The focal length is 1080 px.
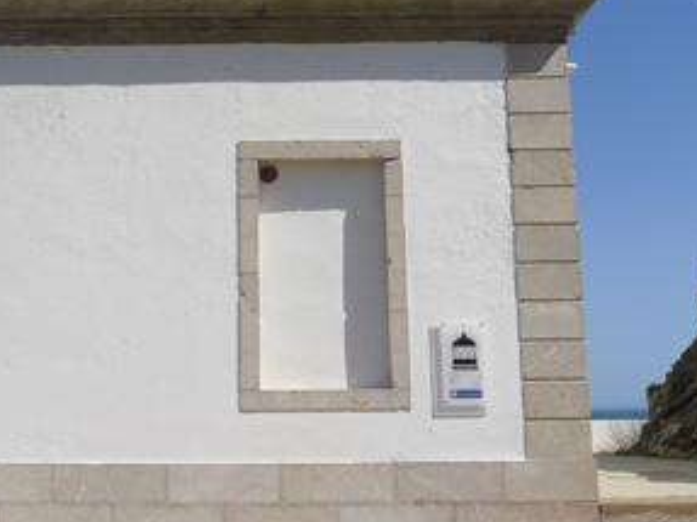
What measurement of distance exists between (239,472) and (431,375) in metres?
1.56

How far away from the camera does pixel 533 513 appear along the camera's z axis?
26.2ft

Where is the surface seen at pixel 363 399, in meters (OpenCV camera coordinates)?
(0.09, 0.99, 7.98)

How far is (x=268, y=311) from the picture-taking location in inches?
320

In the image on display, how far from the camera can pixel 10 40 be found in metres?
8.15

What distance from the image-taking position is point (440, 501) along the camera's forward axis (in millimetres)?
7948

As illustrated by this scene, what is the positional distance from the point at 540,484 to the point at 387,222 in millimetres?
2156

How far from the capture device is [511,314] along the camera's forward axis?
8151 millimetres

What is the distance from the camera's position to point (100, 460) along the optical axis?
7846 millimetres

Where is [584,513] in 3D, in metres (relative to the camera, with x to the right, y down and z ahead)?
(1.64, 1.77, 8.03)

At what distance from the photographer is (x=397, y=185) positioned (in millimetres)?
8220

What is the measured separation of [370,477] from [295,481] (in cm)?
54

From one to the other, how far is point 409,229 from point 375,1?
1.77 meters

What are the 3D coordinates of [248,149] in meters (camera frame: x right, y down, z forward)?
(-0.76, -0.85, 8.16)

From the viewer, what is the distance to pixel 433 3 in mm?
8271

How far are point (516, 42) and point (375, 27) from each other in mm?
1087

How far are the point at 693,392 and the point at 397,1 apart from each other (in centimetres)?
1326

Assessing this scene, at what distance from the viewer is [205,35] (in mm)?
8243
